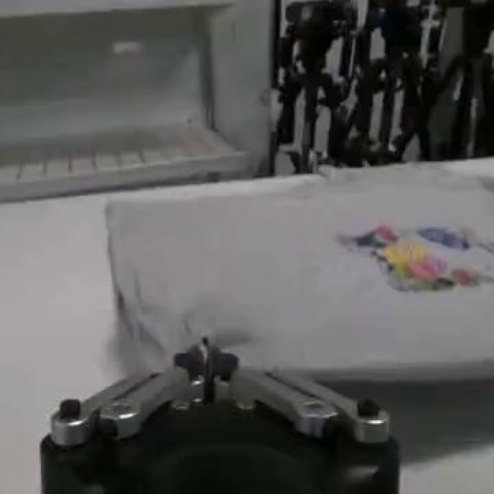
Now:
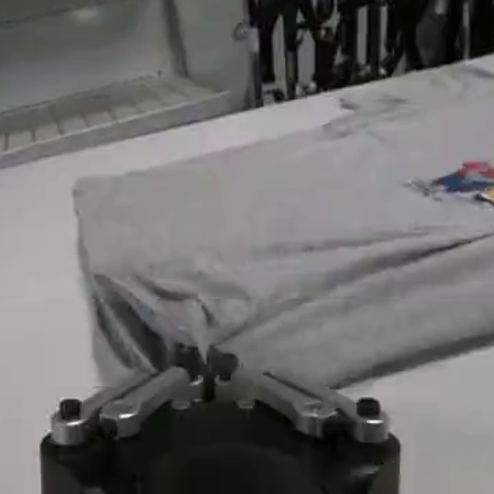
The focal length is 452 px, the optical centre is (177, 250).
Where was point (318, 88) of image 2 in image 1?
[329, 157]
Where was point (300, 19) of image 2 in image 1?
[321, 96]
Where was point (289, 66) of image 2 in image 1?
[306, 134]
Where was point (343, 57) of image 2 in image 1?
[356, 133]
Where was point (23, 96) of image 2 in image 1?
[65, 127]
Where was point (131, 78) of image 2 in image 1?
[164, 124]
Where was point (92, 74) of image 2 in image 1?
[129, 116]
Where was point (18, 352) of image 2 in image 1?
[47, 352]
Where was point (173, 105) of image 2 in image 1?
[197, 156]
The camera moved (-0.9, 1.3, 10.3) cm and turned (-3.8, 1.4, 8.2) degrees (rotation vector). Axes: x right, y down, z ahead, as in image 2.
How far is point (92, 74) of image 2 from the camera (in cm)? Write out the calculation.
Same point in image 1: (129, 116)
Lens distortion: small
Without the rotation = (129, 116) rotated by (3.8, -1.4, -8.2) degrees = (95, 92)
Disparity in y = 92 - 74 = 18 px
Pixels from centre = 92 - 250 = -158 px
Depth = (focal length * move down - pixels from centre * move ahead) / disparity = (452 * 1.3 - (-158) * 10.3) / 18 = (587.6 - (-1627.4)) / 18 = 2215 / 18 = 123.1 cm
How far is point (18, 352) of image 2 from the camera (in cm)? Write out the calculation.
Same point in image 1: (47, 352)
Lens distortion: small
Without the rotation = (47, 352) rotated by (3.8, -1.4, -8.2) degrees = (51, 340)
Disparity in x = 51 - 18 = 33 px
Pixels from centre = 51 - 177 = -126 px
Depth = (focal length * move right - pixels from centre * move ahead) / disparity = (452 * (-0.9) - (-126) * 10.3) / 33 = (-406.8 - (-1297.8)) / 33 = 891 / 33 = 27.0 cm
